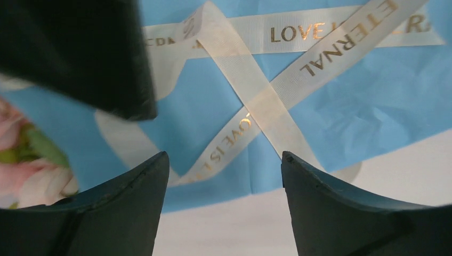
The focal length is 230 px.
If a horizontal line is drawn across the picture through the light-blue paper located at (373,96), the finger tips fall below it.
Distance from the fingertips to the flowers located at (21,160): 18.1 centimetres.
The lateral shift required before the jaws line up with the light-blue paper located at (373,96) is 10.4 centimetres to the right.
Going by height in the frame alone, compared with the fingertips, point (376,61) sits higher.
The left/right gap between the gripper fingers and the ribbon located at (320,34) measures 6.3 centimetres to the right.
